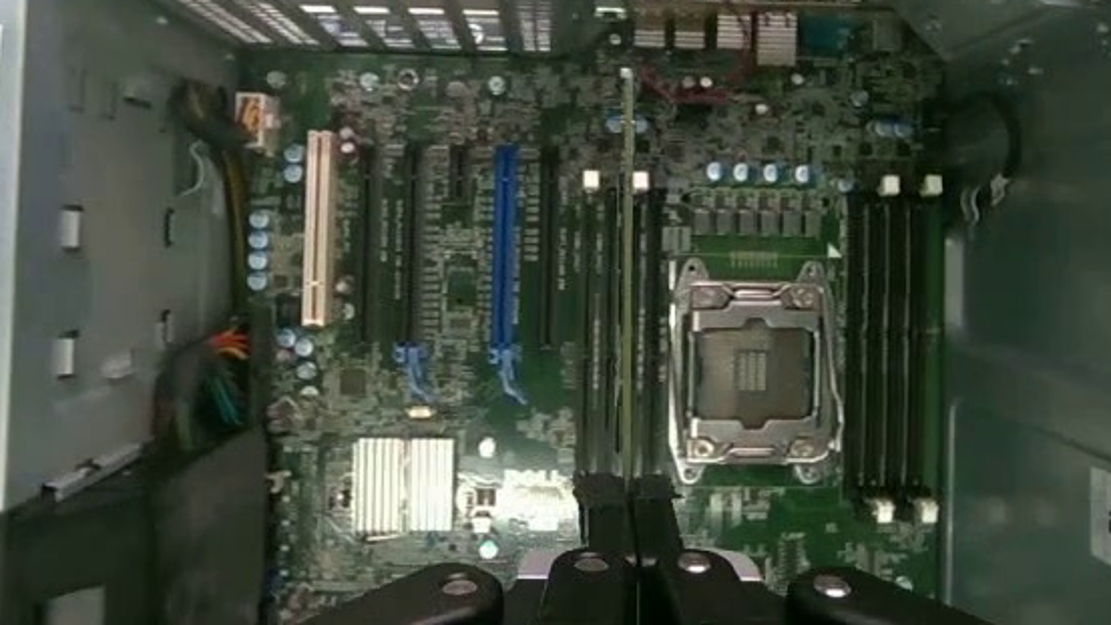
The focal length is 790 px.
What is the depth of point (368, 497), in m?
0.348
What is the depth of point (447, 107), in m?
0.363
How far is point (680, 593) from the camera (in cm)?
9.3
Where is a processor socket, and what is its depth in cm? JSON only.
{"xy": [756, 376], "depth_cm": 36.3}
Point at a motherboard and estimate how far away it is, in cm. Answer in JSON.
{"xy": [756, 197], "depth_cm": 36.7}
